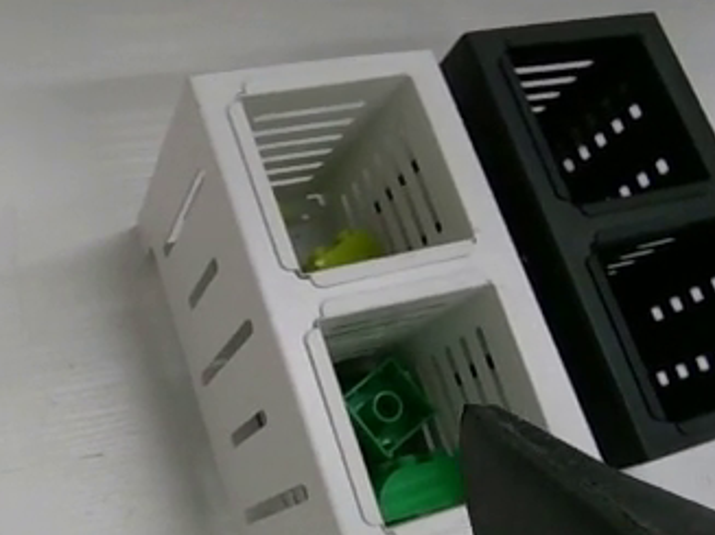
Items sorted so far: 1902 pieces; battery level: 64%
Q1. The black bins @ <643, 230> closer than 490mm to the lens?
A1. yep

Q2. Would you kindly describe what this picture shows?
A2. The picture shows a white slotted bin unit holding yellow-green and green pieces, next to a black slotted bin unit, with part of a dark gripper at the lower edge.

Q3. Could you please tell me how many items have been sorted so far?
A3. So far, 1902 pieces have been sorted.

Q4. How much distance separates the camera from the white bins @ <250, 361>? Reply in plain English.
A4. Approximately 317mm.

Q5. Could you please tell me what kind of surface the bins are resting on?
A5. They are resting on a pale, whitish surface.

Q6. From where this photo was taken, how far away is the spot at <97, 77>? Reply in plain English.
A6. Roughly 449mm from the viewpoint.

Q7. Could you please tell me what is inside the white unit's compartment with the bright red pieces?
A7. The pieces in the white unit are actually green and yellow-green, not red.

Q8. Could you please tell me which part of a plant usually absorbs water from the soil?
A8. The roots usually absorb water from the soil.

